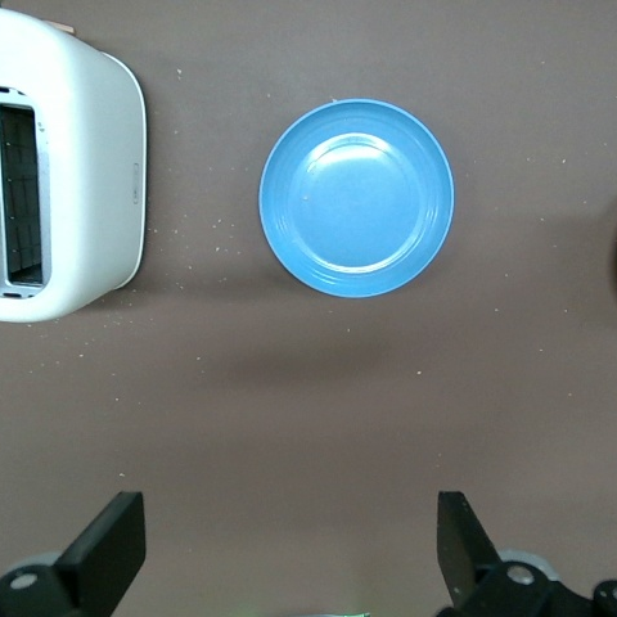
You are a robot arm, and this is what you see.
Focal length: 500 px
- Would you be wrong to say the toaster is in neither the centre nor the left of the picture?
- yes
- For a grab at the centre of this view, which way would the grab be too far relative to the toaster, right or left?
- right
